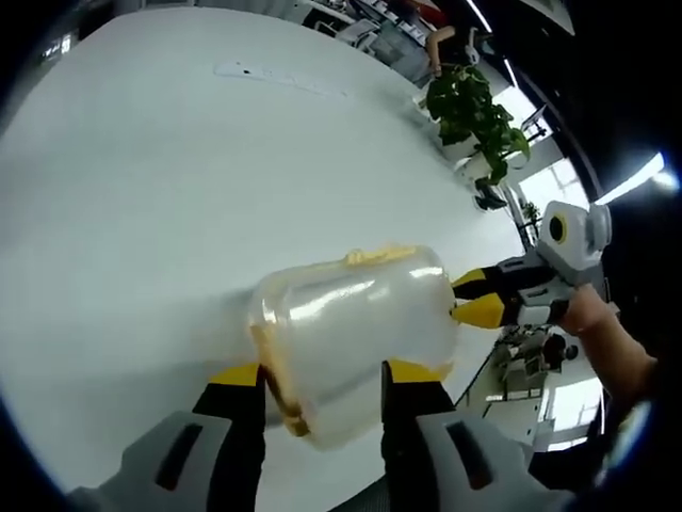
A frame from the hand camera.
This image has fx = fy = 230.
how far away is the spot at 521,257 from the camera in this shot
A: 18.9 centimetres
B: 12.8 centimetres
A: 18.9 centimetres
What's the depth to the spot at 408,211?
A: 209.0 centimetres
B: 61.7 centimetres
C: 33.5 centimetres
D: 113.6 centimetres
C: 33.5 centimetres
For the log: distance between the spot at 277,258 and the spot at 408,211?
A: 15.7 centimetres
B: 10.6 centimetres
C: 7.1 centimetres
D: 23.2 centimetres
D: 23.2 centimetres
